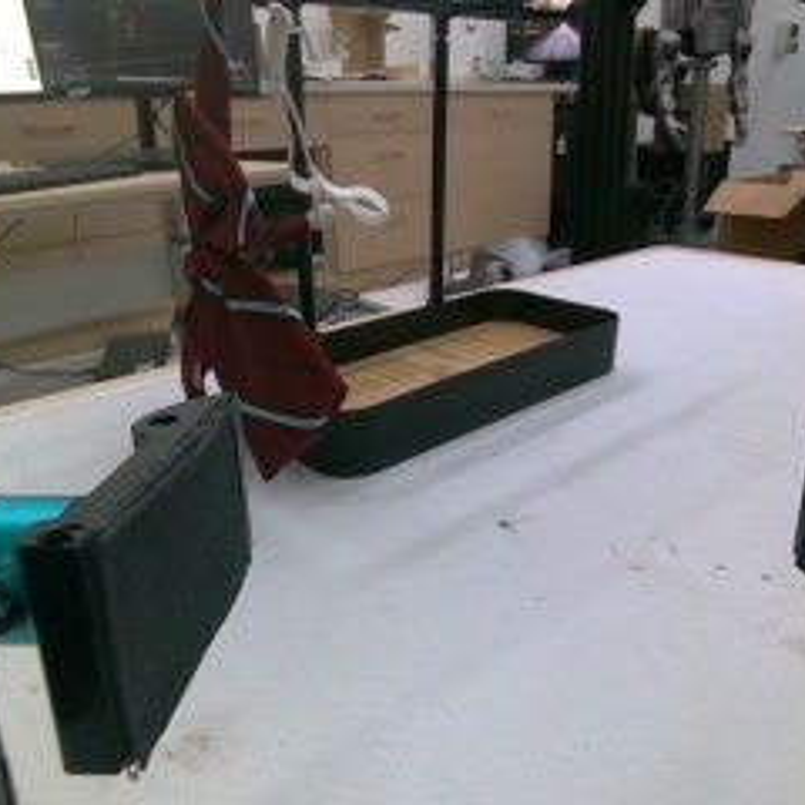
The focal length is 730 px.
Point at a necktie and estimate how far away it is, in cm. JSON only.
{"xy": [253, 343], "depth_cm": 25.4}
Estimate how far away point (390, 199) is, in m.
3.147
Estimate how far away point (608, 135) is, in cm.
149.9
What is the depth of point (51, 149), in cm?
219.6
